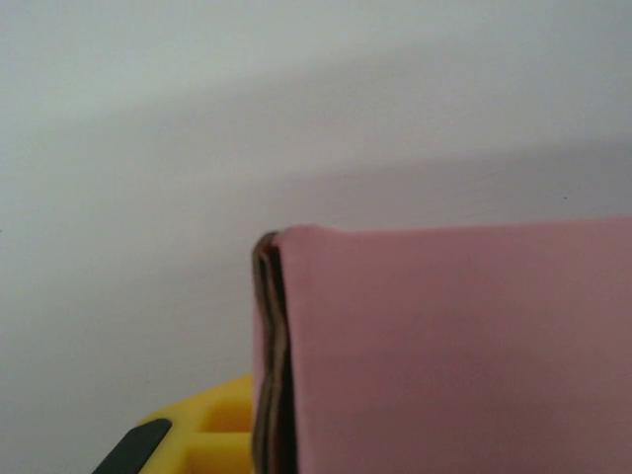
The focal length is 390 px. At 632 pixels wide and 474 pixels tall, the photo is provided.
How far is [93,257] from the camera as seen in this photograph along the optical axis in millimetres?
142

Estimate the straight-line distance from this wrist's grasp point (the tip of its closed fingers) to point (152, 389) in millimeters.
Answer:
63

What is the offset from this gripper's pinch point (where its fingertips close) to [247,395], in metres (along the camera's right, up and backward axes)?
(-0.014, 0.005, 0.021)

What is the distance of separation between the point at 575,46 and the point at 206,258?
18.7 centimetres

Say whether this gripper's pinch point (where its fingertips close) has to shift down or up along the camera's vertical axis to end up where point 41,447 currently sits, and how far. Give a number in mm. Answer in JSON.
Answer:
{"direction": "down", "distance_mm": 30}

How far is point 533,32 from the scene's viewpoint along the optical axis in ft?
0.588

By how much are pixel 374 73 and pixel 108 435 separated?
17.1cm

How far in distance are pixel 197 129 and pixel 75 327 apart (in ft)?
0.290

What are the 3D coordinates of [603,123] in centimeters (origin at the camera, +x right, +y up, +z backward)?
(12.0, 4.7, -15.9)

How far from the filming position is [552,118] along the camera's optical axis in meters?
0.160

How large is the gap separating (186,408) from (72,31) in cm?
20.1

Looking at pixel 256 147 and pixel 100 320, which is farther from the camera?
pixel 256 147

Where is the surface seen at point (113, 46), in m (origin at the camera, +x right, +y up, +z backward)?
(-0.095, 0.090, -0.183)

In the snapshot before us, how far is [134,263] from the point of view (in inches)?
5.53

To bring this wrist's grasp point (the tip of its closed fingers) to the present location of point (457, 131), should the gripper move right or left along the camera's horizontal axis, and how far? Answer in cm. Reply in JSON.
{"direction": "right", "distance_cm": 5.8}

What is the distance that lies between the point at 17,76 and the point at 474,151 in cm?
20.6

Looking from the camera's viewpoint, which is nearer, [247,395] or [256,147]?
[247,395]

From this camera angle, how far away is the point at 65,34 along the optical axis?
0.187 meters

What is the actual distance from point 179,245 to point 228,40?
4.10 inches

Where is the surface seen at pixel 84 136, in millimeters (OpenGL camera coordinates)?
(-97, 43, -163)

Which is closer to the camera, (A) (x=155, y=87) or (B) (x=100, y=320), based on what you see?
(B) (x=100, y=320)

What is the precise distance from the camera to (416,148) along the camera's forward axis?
15.6 centimetres

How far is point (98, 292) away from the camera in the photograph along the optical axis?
0.448 ft

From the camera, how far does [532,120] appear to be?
0.160 metres

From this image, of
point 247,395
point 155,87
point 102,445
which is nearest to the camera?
point 247,395

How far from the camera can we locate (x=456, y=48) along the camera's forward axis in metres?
0.176

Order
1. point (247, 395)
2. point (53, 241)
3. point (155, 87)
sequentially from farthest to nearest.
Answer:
point (155, 87) > point (53, 241) > point (247, 395)
